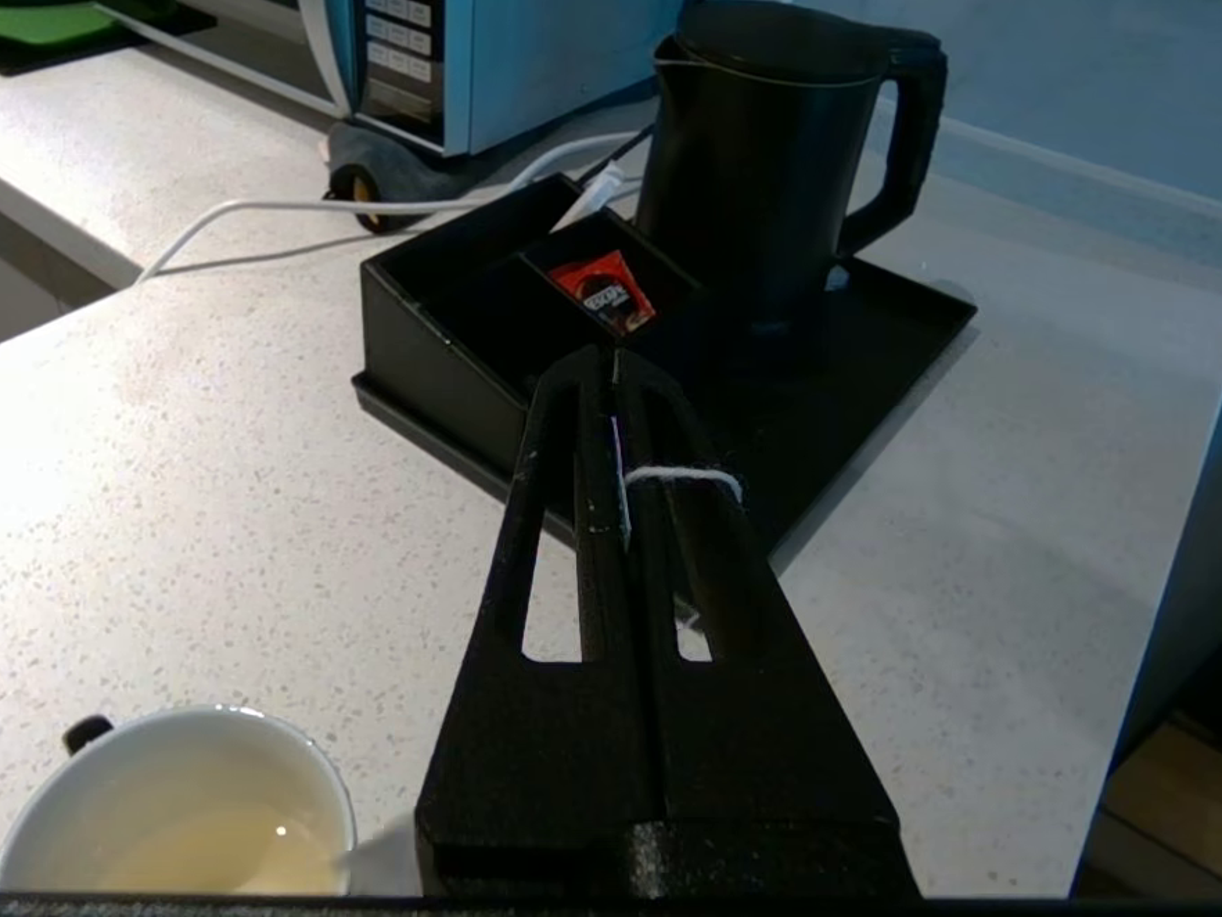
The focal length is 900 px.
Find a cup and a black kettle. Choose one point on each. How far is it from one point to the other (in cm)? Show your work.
Cup: at (191, 804), depth: about 26.8 cm
Black kettle: at (771, 67), depth: about 45.5 cm
Gap across the image: about 37.2 cm
Depth gap = 45.5 - 26.8 = 18.7 cm
Straight-line distance = sqrt(gap across the image^2 + depth gap^2) = sqrt(37.2^2 + 18.7^2) = 41.6 cm
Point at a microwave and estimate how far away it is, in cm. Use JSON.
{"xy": [445, 28], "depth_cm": 62.5}
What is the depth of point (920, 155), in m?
0.55
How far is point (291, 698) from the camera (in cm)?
37.5
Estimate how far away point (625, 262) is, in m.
0.54
